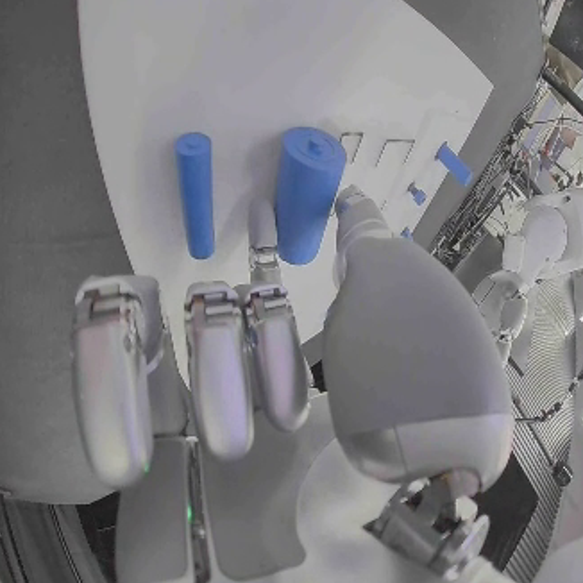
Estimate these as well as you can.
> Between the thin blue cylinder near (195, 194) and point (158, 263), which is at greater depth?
Point (158, 263)
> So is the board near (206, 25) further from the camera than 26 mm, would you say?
Yes
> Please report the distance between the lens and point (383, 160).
Approximately 171 mm
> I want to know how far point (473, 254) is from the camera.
Approximately 807 mm
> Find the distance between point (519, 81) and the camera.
Approximately 235 mm
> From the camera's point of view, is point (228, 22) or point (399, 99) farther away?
Point (399, 99)
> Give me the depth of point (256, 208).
Approximately 127 mm
